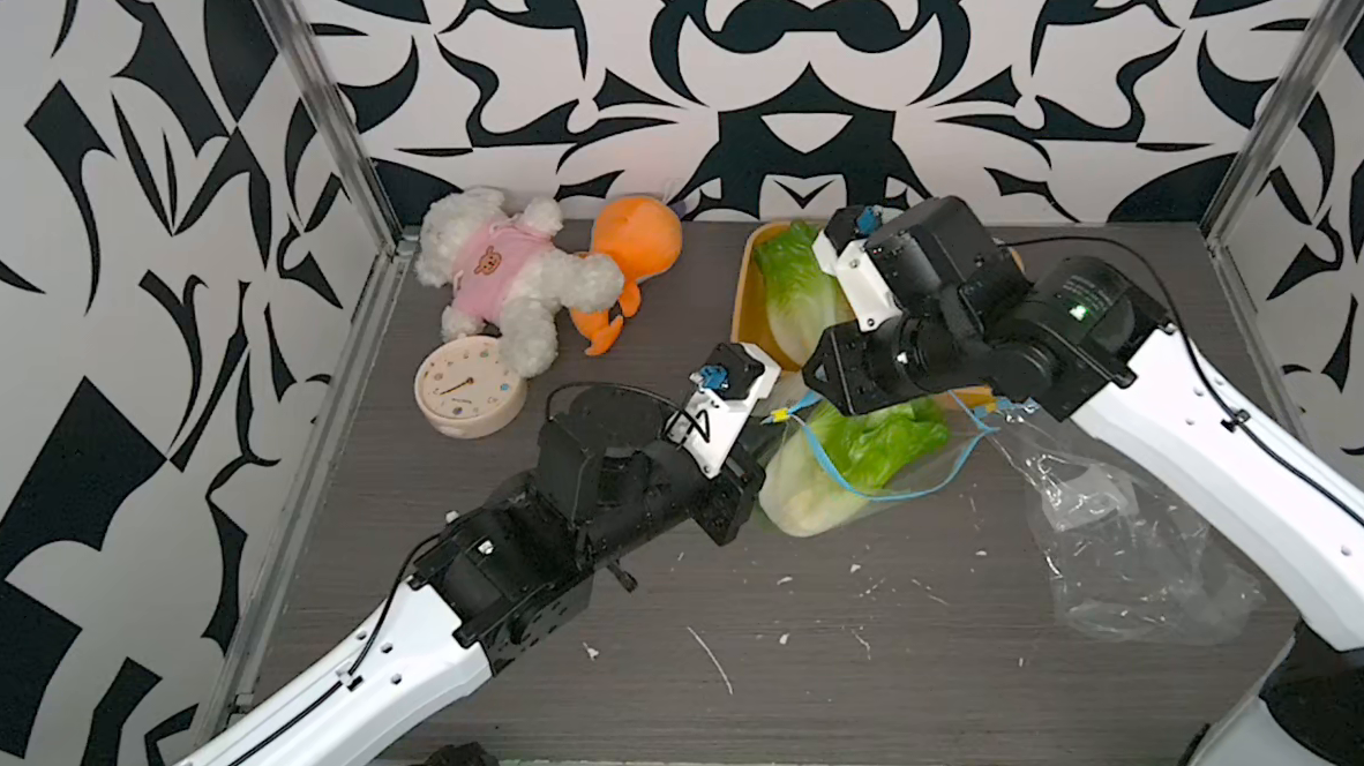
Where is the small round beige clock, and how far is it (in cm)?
(465, 388), 102.0 cm
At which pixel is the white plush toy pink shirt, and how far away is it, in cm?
(502, 270), 106.8 cm
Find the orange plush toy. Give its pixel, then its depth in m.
(642, 235), 1.119 m
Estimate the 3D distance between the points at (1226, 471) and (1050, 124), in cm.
79.3
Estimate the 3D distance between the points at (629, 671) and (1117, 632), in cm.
47.7
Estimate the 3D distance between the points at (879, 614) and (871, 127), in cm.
61.7
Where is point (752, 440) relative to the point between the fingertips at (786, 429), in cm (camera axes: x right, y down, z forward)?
-2.6, -0.1, -6.4
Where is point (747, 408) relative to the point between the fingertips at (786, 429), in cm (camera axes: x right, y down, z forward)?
-2.9, -2.7, -10.2
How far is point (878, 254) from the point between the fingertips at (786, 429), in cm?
21.6
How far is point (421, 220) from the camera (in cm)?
112.3
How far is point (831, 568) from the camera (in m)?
0.922
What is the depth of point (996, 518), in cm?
95.5
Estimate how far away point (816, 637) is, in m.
0.873
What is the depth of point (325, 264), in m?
1.108
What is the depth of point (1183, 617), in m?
0.859
